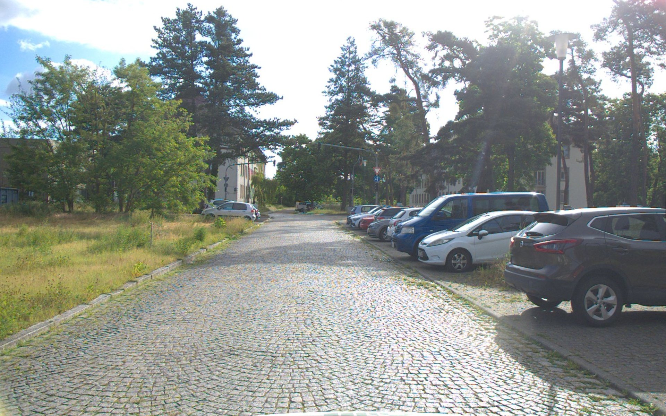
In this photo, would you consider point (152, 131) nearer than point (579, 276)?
No

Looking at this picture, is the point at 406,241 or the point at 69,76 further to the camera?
the point at 69,76

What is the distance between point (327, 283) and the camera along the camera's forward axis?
429 inches

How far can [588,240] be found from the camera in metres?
7.71

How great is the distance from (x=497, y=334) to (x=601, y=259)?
70.7 inches

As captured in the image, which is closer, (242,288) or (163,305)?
(163,305)

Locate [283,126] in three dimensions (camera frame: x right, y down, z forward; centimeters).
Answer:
(-591, -797, 5979)

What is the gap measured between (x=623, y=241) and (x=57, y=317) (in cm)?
773

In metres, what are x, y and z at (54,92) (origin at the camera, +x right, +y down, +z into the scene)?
(-17.66, -6.68, 34.87)

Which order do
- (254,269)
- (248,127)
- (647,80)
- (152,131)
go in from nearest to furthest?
(254,269)
(152,131)
(248,127)
(647,80)

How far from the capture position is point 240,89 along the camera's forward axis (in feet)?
201

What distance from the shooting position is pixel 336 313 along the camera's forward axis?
788 centimetres

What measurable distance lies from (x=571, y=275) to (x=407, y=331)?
2546 millimetres

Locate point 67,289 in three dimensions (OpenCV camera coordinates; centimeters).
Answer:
(-411, 123, 851)

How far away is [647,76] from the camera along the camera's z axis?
6204cm

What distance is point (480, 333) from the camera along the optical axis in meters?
7.31

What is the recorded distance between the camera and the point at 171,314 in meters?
7.83

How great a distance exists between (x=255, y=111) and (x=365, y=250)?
146ft

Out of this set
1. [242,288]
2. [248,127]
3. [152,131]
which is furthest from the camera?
[248,127]

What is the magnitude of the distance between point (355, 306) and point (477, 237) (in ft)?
21.7

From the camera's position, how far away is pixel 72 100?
1517 inches

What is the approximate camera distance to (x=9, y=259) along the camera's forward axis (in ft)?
42.5

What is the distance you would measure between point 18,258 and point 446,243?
10.1 m
